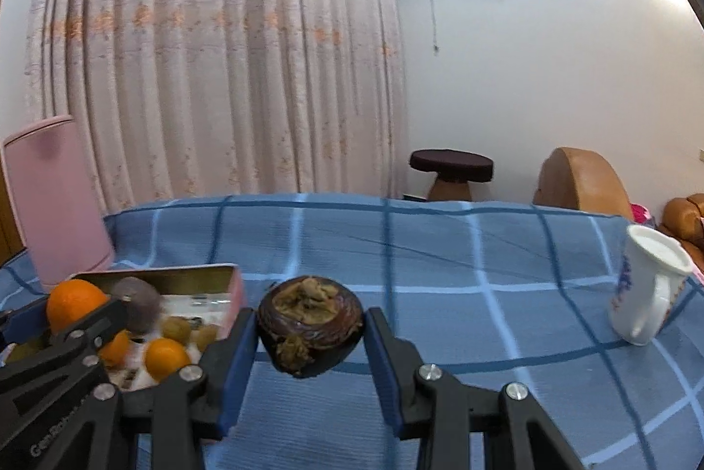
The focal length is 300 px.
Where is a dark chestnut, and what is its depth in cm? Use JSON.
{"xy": [310, 319], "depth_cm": 10.9}
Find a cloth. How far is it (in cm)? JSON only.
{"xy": [501, 293], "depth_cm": 26.4}
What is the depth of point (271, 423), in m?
0.17
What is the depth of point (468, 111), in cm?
201.9
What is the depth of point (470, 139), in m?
2.10
